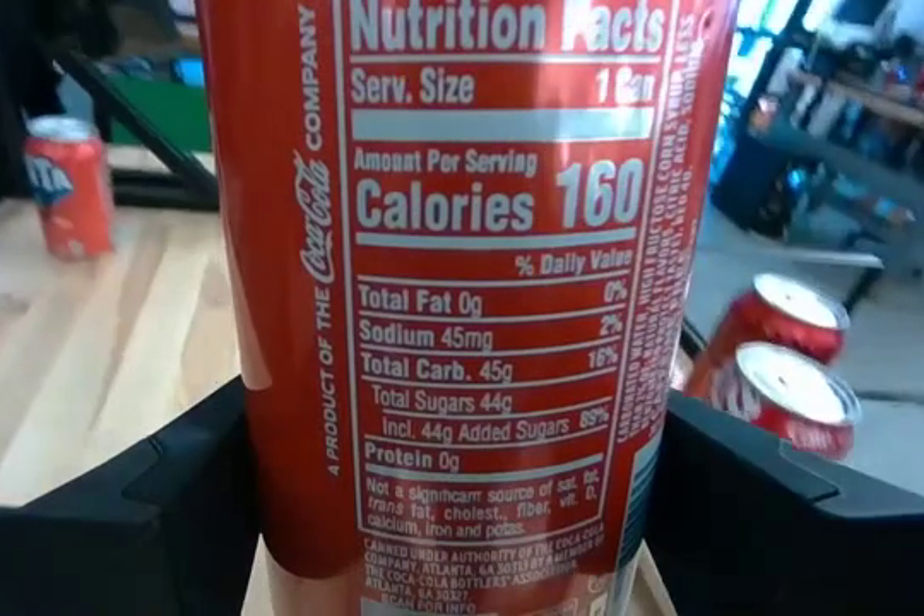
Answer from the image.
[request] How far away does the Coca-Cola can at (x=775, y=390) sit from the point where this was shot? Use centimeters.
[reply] 25.6 cm
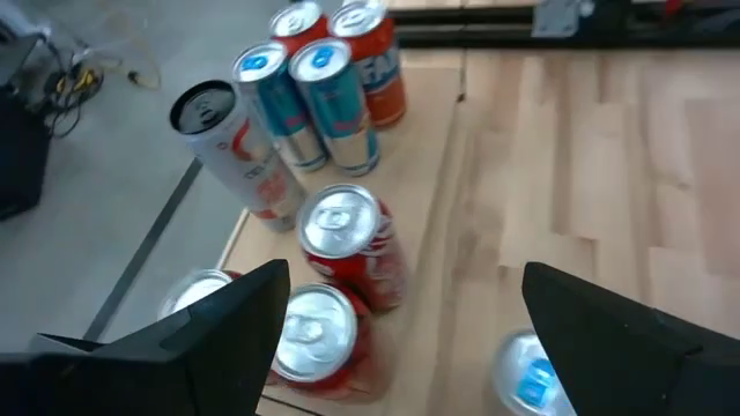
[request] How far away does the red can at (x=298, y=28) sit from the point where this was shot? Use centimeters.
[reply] 36.0 cm
